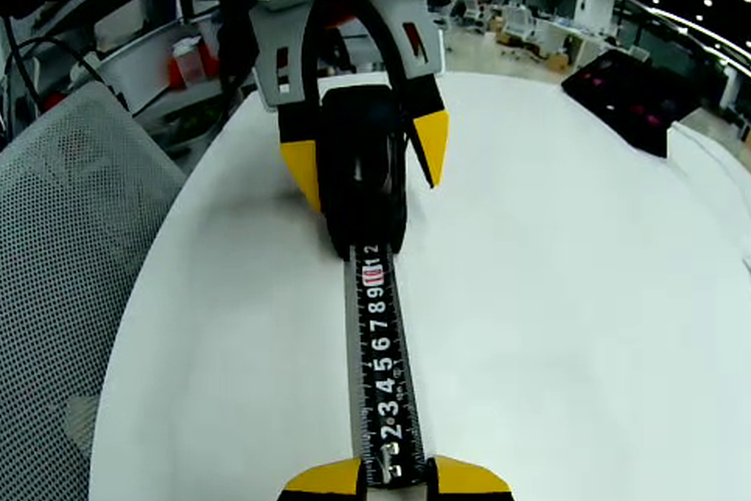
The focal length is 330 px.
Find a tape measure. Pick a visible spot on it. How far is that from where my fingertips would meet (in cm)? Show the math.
Where the fingertips would meet: at (407, 443), depth ≈ 12.5 cm
Tape measure: at (391, 451), depth ≈ 11.5 cm
Ahead = object depth − fingertip depth = 11.5 − 12.5 = -1.0 cm
Right of the fingertips ≈ -0.7 cm
Down from the fingertips ≈ -0.2 cm
Total distance = √(ahead² + right² + down²) = √((-1.0)² + (-0.7)² + (-0.2)²) = 1.2 cm
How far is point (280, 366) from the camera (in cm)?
15.7
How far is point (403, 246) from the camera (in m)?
0.207
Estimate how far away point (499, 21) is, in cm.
306.0
